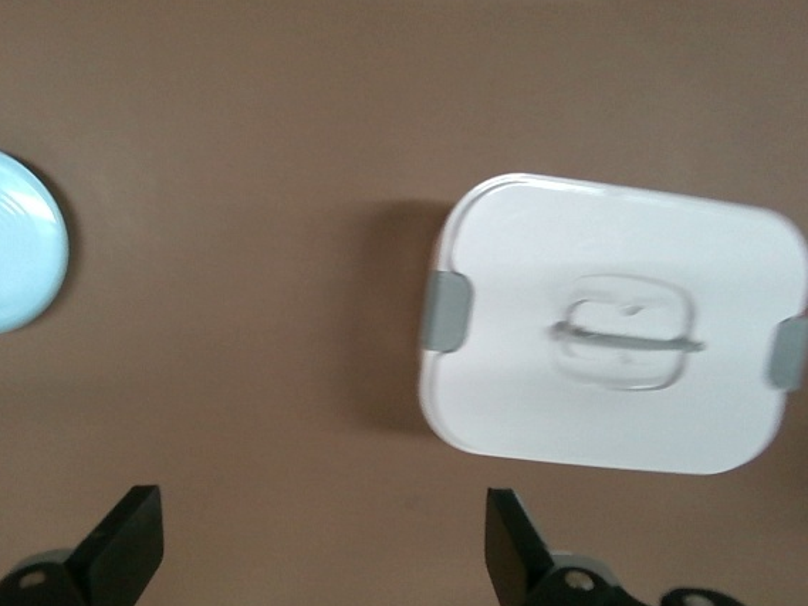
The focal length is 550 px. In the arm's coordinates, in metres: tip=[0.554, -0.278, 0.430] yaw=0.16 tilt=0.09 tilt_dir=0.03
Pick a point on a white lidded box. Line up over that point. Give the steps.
White lidded box: at (617, 327)
Where the gripper would land: (312, 329)
Gap right in the picture ≈ 0.257 m
Gap up in the picture ≈ 0.014 m
Picture right, in the arm's axes = (cos(yaw), sin(yaw)) = (cos(0.16), sin(0.16)) = (0.987, 0.159)
Picture up, in the arm's axes = (-sin(yaw), cos(yaw)) = (-0.159, 0.987)
Move = gap right × picture right + gap up × picture up = 0.257 × (0.987, 0.159) + 0.014 × (-0.159, 0.987) = (0.251, 0.055) m
Goal = tip + move = (0.554, -0.278) + (0.251, 0.055) = (0.805, -0.223) m
Distance to move = √(0.251² + 0.055²) = 0.257 m
Already lined up (within 0.02 m)? 0.257 ≥ 0.02, so no
